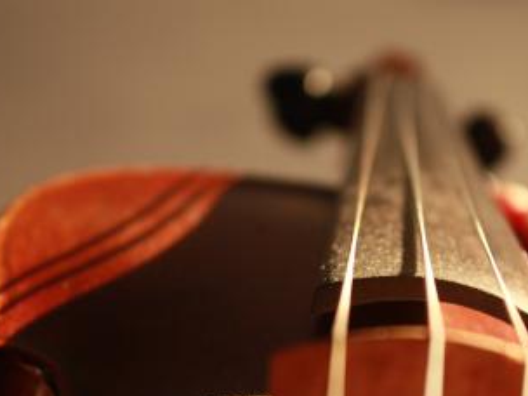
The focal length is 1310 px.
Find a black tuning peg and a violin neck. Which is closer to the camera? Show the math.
Black tuning peg: at (310, 99), depth ≈ 58.2 cm
Violin neck: at (447, 207), depth ≈ 34.7 cm
Depths: 34.7 < 58.2
Closer: violin neck
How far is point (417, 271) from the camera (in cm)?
29.4
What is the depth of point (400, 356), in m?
0.256
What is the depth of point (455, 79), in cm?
76.3
